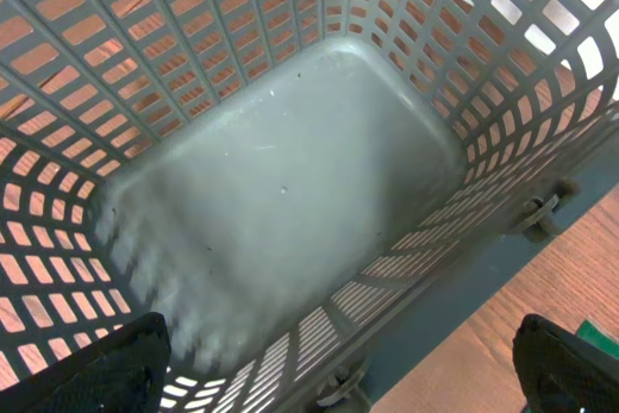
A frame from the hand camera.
Operator: Distance from the end of the fingers to the grey basket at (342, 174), please. Give it in inches.
Robot: 12.5 inches
